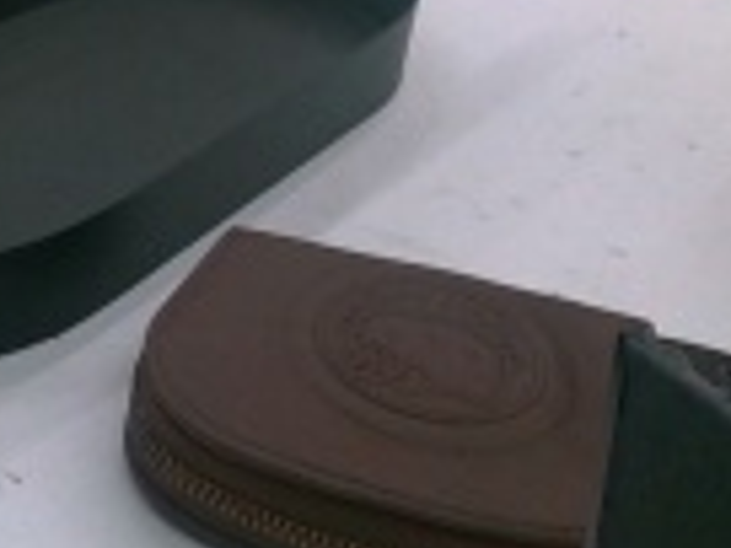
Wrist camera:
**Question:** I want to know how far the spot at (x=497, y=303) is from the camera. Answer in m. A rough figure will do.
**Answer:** 0.27 meters

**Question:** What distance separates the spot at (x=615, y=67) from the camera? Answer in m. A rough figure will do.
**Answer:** 0.46 meters

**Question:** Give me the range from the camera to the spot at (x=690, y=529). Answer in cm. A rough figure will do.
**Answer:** 10 centimeters

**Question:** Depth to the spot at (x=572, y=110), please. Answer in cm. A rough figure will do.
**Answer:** 42 centimeters

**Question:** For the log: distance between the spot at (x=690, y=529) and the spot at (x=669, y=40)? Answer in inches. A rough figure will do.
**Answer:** 16 inches

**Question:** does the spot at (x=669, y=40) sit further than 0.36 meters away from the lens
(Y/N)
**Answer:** Y

